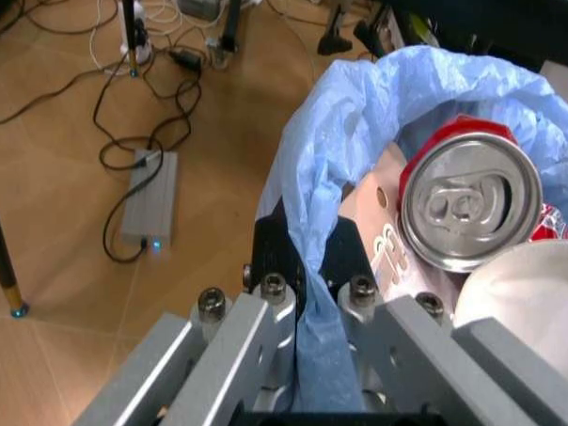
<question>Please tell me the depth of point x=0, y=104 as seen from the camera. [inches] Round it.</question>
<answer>The camera is 38 in from point x=0, y=104.</answer>
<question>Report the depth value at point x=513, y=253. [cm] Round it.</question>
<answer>Estimated at 13 cm.</answer>
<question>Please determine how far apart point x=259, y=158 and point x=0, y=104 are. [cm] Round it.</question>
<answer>About 87 cm.</answer>
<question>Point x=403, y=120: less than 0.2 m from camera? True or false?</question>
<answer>true</answer>
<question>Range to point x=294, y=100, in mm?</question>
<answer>I'd estimate 1344 mm.</answer>
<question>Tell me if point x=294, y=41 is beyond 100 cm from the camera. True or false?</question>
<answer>true</answer>
